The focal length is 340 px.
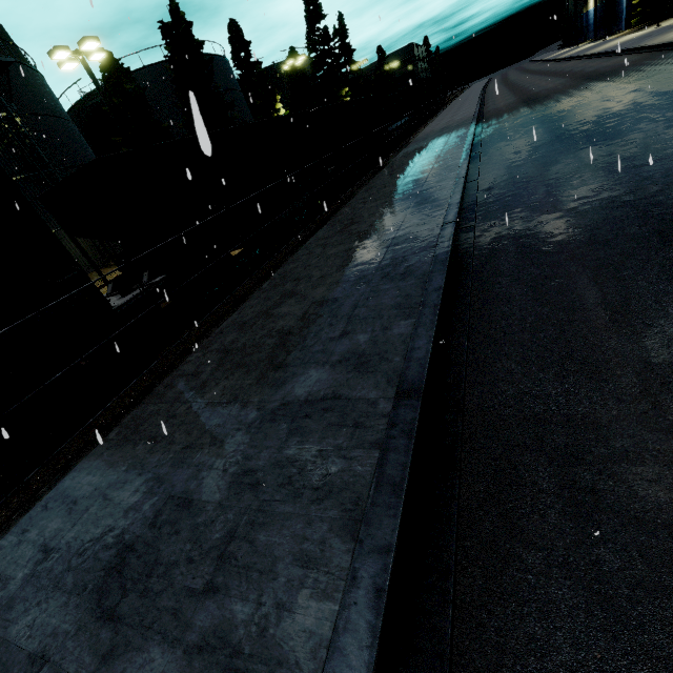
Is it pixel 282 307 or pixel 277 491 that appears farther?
pixel 282 307

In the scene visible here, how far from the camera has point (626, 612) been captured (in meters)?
2.09

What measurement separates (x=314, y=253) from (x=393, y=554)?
30.0ft

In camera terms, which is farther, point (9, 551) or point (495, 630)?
point (9, 551)

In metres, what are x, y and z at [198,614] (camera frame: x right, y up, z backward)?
(-1.13, -2.28, -2.75)

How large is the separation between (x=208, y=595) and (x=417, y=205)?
1093 cm

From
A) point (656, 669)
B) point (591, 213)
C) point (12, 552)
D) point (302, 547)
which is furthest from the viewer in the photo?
point (591, 213)

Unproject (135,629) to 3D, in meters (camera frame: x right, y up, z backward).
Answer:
(-1.70, -2.47, -2.84)

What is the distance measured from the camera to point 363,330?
18.2 feet

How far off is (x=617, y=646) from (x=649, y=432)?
1703mm

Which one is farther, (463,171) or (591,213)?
(463,171)

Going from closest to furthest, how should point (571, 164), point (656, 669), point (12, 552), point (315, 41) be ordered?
point (656, 669) < point (12, 552) < point (571, 164) < point (315, 41)

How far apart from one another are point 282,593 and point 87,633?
1.89 m

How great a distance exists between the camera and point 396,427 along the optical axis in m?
3.58

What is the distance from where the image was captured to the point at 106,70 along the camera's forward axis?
21.4 metres

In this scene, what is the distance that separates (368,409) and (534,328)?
2.52 m

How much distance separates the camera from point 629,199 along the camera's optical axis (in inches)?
258

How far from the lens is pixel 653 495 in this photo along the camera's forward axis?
2.52 meters

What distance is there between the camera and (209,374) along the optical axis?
6277 mm

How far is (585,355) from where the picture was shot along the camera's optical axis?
12.5ft

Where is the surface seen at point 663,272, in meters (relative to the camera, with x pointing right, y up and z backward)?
(4.36, 0.85, -4.49)

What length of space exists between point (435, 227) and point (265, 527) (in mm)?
7656

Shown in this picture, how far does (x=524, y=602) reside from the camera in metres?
2.30
